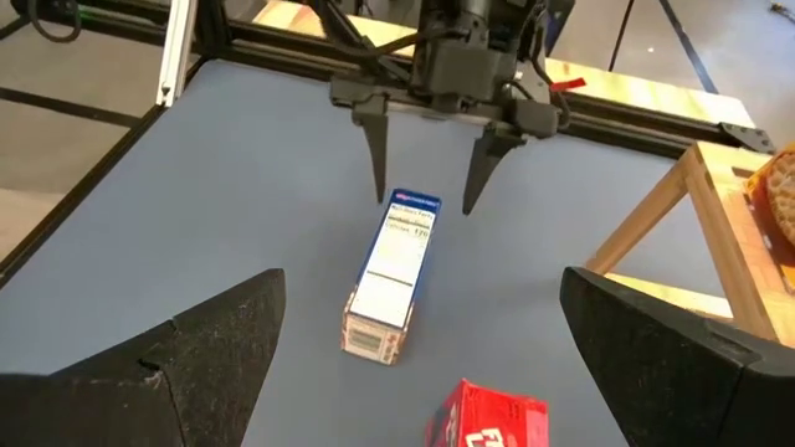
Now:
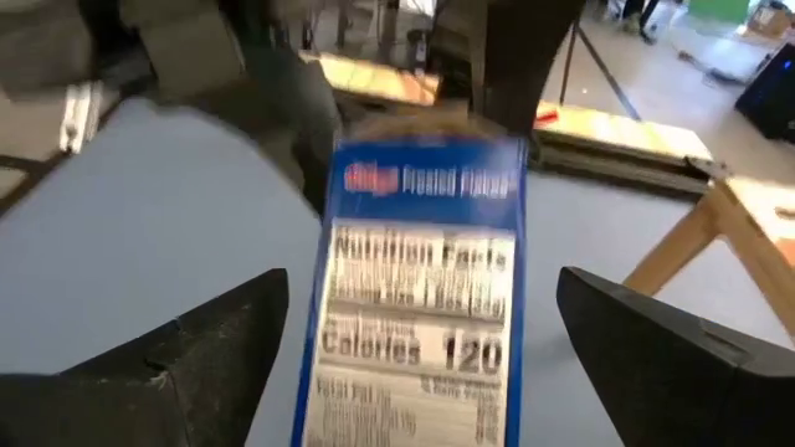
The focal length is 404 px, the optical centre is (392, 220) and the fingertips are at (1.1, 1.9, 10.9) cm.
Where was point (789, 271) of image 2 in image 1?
[727, 224]
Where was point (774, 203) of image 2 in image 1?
[735, 164]
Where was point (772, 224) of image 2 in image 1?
[726, 180]
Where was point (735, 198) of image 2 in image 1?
[702, 157]
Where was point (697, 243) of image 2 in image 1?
[671, 198]
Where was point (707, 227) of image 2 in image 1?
[680, 183]
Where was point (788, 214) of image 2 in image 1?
[742, 172]
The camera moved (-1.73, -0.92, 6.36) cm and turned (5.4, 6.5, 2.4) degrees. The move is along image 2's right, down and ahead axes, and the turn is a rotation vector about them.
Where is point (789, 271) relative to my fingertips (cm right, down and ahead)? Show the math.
Match in image 1: (727, 224)
Lens distortion: small
Without the rotation = (727, 224) rotated by (-5.4, -6.5, -2.4) degrees = (658, 248)
Parallax in x = 658 - 789 = -131 px
Pixels from centre = 658 - 392 = 266 px
Depth = (focal length * move right - pixels from centre * move ahead) / parallax = (404 * (-1.73) - 266 * 6.36) / (-131) = (-698.92 - 1691.76) / (-131) = -2390.68 / (-131) = 18.2 cm
Right of the camera ~ 18.1 cm
Down from the camera ~ 2.3 cm
Offset = (right, down, depth) - fingertips = (18.1, 2.3, 18.2) - (1.1, 1.9, 10.9) = (17.0, 0.4, 7.3) cm
Would closing now pinch that exact spot? no
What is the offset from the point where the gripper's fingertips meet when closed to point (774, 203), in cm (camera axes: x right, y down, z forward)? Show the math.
Match in image 1: (735, 164)
Lens distortion: small
Without the rotation = (735, 164) rotated by (-5.4, -6.5, -2.4) degrees = (659, 193)
Parallax in x = 659 - 774 = -115 px
Pixels from centre = 659 - 392 = 267 px
Depth = (focal length * move right - pixels from centre * move ahead) / parallax = (404 * (-1.73) - 267 * 6.36) / (-115) = (-698.92 - 1698.12) / (-115) = -2397.04 / (-115) = 20.8 cm
Right of the camera ~ 19.9 cm
Down from the camera ~ -0.9 cm
Offset = (right, down, depth) - fingertips = (19.9, -0.9, 20.8) - (1.1, 1.9, 10.9) = (18.8, -2.8, 9.9) cm
Would closing now pinch that exact spot? no
